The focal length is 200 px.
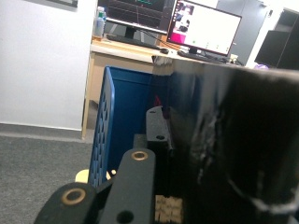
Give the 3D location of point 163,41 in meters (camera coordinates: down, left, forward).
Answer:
(-0.656, -0.125, 1.883)

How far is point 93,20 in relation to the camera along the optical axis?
1.235m

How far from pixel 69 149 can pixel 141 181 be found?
1.493 metres

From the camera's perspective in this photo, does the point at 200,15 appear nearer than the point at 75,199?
No

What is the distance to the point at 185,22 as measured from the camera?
172.8cm

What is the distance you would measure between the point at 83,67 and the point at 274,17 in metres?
3.068

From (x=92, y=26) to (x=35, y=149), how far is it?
2.900 feet

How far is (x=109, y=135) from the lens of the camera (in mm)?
153

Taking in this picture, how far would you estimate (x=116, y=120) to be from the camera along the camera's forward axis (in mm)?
234

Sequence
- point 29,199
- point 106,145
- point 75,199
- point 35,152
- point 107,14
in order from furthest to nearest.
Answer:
point 107,14 → point 35,152 → point 29,199 → point 106,145 → point 75,199

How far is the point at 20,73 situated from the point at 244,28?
3032 mm

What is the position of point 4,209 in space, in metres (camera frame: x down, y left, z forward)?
(0.454, 0.675, 0.929)

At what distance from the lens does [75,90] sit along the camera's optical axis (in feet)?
4.612

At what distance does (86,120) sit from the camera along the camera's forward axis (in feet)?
5.050

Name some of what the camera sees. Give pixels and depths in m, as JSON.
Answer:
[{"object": "rack", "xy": [122, 116], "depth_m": 0.234}]

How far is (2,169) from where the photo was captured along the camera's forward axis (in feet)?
3.693

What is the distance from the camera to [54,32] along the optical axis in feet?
3.967

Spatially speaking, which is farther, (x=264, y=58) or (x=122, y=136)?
(x=264, y=58)
